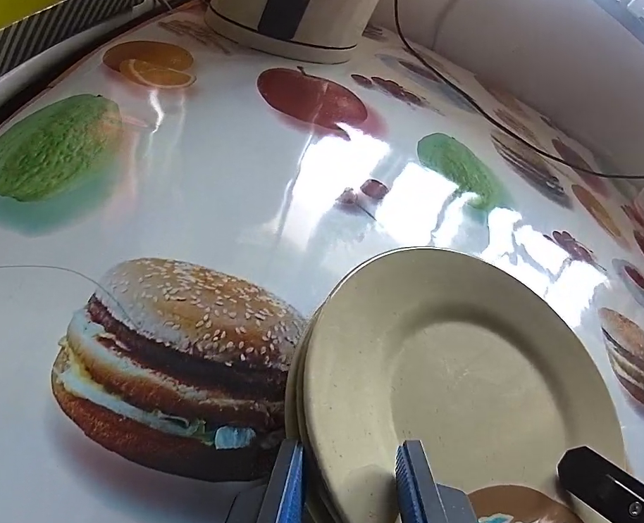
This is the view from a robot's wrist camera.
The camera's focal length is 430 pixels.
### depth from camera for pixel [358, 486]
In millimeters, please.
It's 108 mm away.

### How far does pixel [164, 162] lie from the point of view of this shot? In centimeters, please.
Maybe 20.5 cm.

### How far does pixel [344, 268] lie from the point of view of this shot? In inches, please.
7.9 in, roughly.

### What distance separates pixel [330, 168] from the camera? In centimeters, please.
That's 24.8 cm.

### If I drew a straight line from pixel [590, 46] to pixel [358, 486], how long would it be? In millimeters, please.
Around 639 mm, point to point.

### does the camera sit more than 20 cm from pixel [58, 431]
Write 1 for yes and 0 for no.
0

